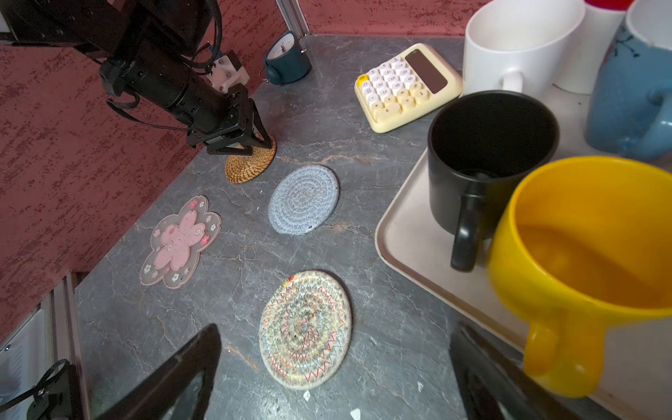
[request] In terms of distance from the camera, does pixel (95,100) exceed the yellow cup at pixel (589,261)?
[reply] Yes.
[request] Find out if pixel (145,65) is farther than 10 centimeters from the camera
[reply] Yes.
